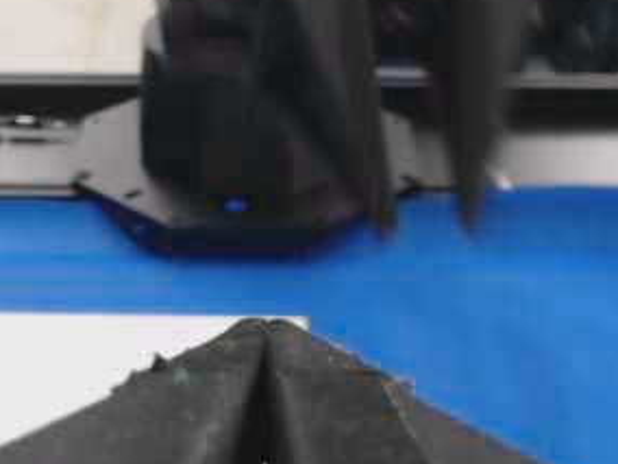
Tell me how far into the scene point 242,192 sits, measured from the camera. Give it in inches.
30.5 inches

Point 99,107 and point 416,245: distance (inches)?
10.8 inches

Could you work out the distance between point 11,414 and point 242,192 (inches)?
8.3 inches

